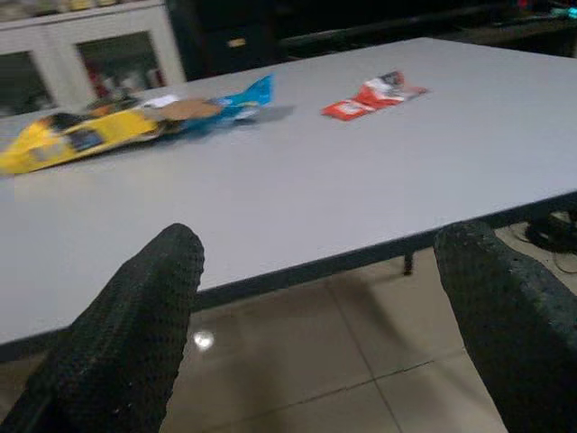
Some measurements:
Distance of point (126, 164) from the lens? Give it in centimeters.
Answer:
42.5 centimeters.
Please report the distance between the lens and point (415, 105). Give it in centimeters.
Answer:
44.8 centimeters.
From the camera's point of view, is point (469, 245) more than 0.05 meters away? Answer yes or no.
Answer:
Yes.
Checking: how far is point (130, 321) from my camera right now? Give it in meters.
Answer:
0.062 meters.
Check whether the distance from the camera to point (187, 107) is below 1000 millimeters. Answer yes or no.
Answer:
Yes.
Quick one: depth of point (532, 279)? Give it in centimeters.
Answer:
6.9 centimeters.
